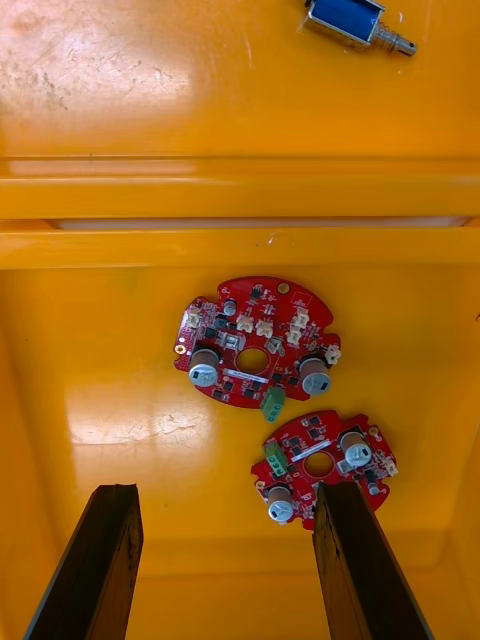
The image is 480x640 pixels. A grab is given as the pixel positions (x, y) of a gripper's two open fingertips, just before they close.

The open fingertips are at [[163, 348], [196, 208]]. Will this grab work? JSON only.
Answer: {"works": false, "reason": "slips"}

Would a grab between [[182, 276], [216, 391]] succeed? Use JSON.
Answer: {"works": true}

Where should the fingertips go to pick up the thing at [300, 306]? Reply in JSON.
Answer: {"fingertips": [[255, 414], [339, 296]]}

